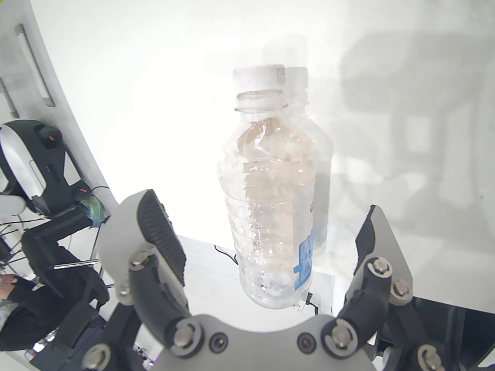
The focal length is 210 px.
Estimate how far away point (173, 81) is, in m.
0.169
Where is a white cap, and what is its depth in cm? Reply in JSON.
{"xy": [258, 77], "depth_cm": 14.3}
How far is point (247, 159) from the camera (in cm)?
18.2
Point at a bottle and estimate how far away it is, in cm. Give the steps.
Position in the image: (265, 168)
Edge pixels: (223, 190), (314, 184)
Apparent size = sqrt((314 - 223)^2 + (190 - 184)^2) = 91 px
Real size ≈ 7.9 cm
Distance from the camera = focal length * real size / apparent size = 210 * 7.9 / 91 = 18.2 cm
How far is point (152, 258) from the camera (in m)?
0.078
